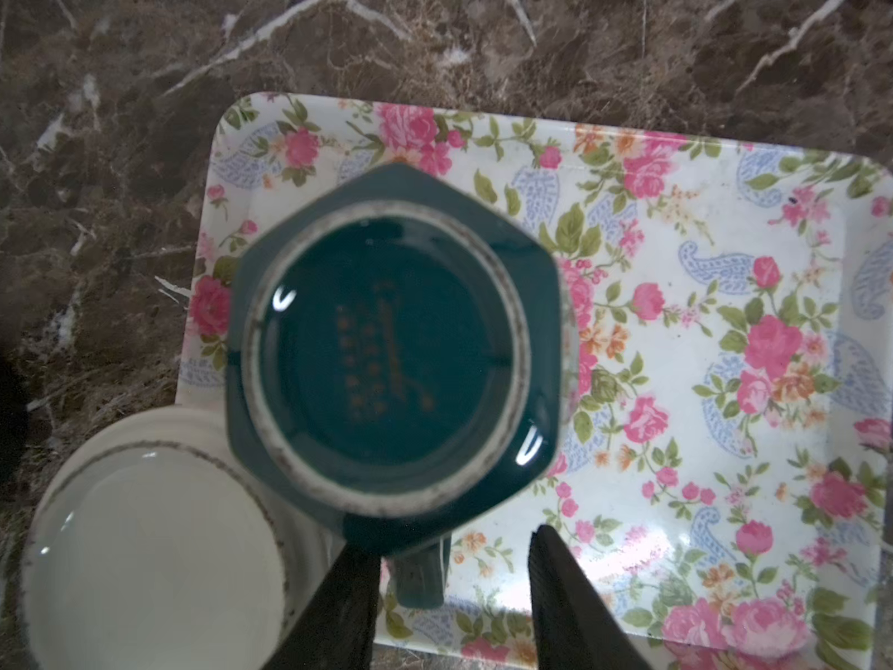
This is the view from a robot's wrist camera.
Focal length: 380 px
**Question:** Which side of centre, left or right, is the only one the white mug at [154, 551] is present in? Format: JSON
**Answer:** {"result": "left"}

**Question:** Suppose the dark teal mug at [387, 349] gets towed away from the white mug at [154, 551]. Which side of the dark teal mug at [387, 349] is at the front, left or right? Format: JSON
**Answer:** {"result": "right"}

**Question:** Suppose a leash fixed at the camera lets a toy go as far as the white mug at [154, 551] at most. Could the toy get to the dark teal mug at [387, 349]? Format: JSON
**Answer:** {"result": "yes"}

